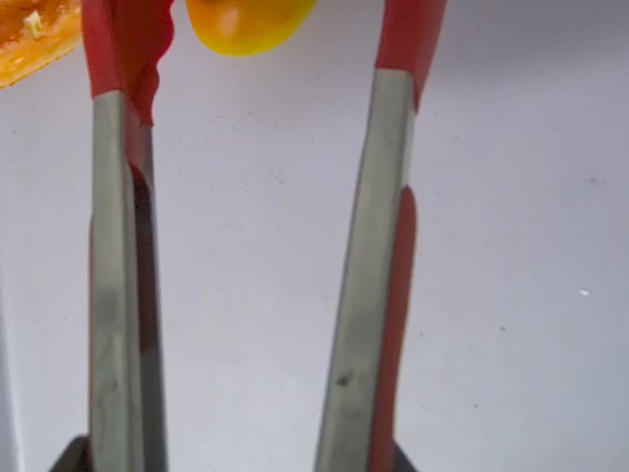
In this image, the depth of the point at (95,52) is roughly 90mm.
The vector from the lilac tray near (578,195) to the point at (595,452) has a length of 71mm.
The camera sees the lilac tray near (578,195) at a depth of 164mm.
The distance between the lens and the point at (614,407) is 177mm.
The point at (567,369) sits 177mm from the camera.
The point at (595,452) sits 181mm from the camera.
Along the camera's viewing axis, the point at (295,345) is 197mm out.
